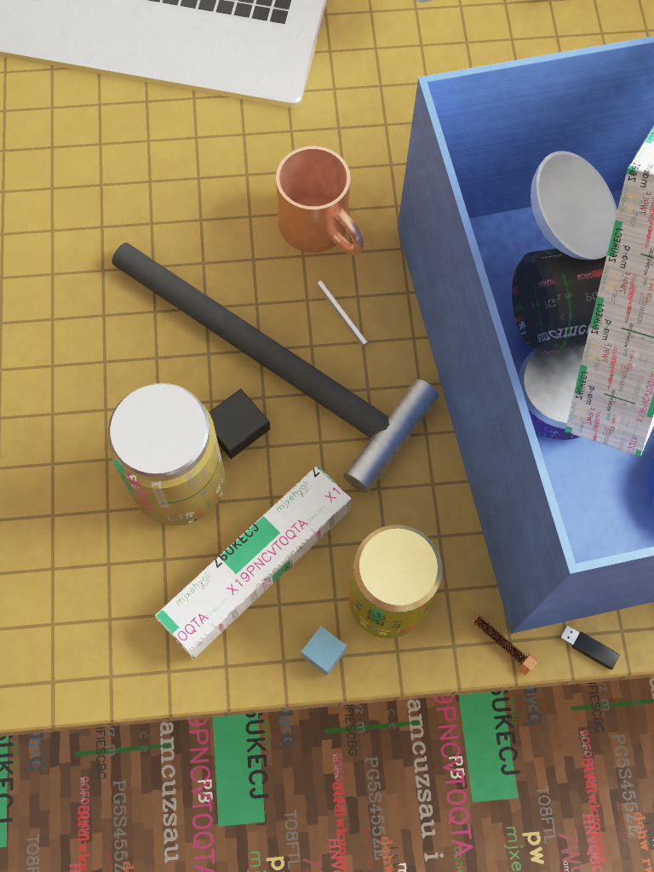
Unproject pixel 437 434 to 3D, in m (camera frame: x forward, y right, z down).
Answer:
(0.962, 0.099, -0.001)

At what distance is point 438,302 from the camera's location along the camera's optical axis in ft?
3.014

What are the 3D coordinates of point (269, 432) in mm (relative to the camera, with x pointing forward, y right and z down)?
(961, -51, -3)

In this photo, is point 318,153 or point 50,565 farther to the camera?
point 318,153

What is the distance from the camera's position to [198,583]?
0.875 meters

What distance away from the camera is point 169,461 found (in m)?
0.811

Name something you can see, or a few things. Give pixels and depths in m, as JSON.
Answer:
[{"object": "bowl", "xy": [573, 206], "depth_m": 0.916}, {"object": "cube", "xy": [324, 651], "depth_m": 0.867}]

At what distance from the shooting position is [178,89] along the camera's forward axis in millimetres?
1089

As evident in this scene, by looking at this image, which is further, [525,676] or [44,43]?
[44,43]

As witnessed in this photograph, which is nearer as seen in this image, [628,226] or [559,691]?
[628,226]

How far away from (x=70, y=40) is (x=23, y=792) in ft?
3.516

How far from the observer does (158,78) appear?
3.545 feet

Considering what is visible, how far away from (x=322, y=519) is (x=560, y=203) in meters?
0.335

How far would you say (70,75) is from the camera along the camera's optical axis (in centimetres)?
109.4

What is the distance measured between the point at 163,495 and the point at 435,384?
282 mm

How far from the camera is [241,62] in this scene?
1.087 metres

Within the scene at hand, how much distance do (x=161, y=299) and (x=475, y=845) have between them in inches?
39.16

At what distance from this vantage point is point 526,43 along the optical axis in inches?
43.90
